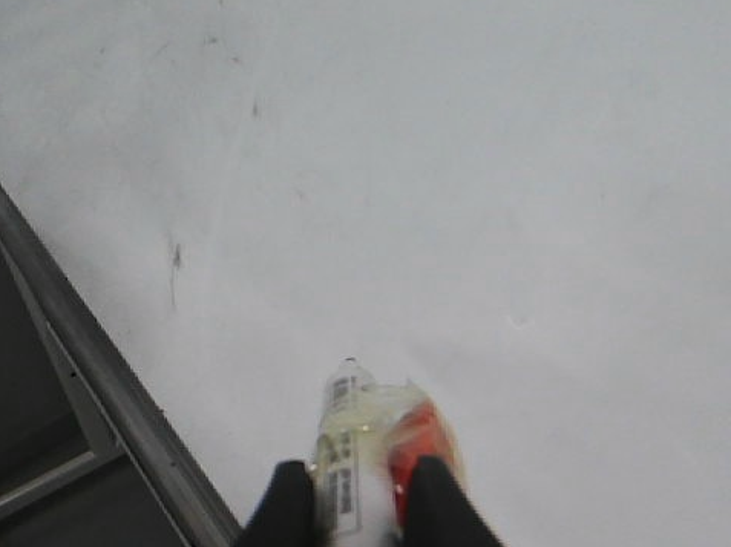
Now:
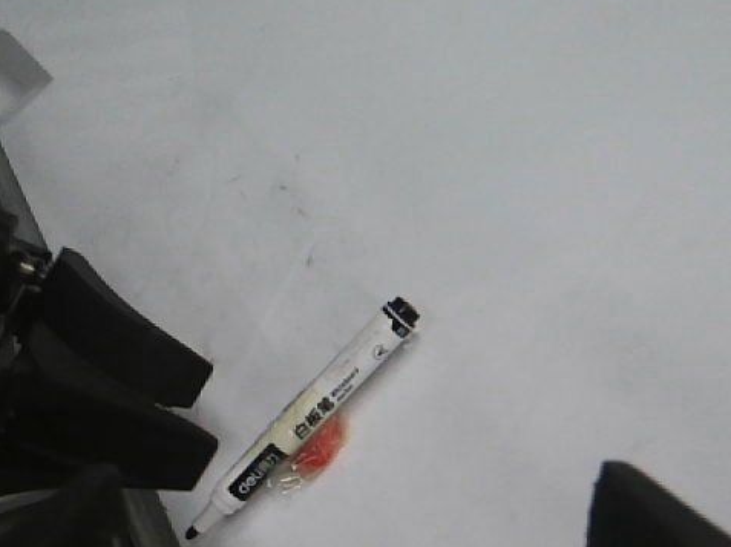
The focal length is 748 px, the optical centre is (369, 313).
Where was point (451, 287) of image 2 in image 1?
[413, 87]
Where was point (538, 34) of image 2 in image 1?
out of view
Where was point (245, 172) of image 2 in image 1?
[172, 37]
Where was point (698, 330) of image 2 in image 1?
[709, 38]
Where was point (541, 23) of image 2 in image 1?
out of view
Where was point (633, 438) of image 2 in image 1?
[652, 190]
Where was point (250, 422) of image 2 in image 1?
[230, 300]
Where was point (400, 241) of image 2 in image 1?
[349, 55]
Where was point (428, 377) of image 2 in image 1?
[407, 195]
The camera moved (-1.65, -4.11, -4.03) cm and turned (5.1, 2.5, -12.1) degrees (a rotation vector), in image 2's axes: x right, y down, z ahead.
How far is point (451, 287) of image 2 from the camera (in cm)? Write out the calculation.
In image 1: (413, 87)
Lens distortion: small
Corrected for the turn = (413, 87) rotated by (-5.1, -2.5, 12.1) degrees = (418, 168)
Parallax in y = 168 - 287 = -119 px
Pixels from centre = 168 - 313 = -145 px
Depth = (focal length * move down - pixels from centre * move ahead) / parallax = (748 * (-4.11) - (-145) * (-4.03)) / (-119) = (-3074.28 - 584.35) / (-119) = -3658.63 / (-119) = 30.7 cm
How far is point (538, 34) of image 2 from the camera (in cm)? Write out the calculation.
In image 1: out of view, so can't triangulate
Depth by eye: about 33.3 cm
